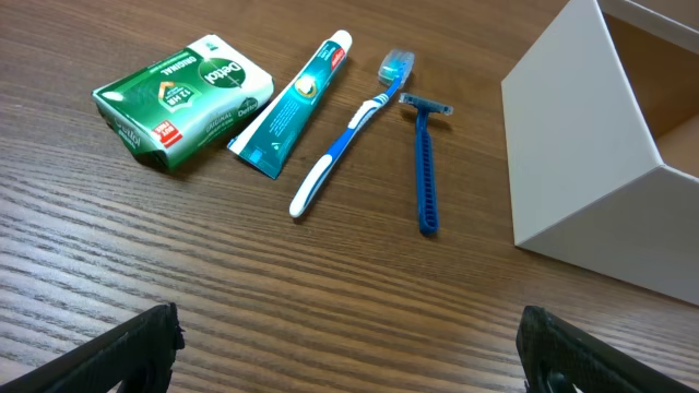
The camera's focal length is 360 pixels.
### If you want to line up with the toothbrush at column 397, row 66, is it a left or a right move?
Right.

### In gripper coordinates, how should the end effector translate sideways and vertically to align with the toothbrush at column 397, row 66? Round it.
Right: 4 centimetres / up: 4 centimetres.

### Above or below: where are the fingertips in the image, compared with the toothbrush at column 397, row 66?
Below.

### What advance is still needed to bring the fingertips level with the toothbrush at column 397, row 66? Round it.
24 centimetres.

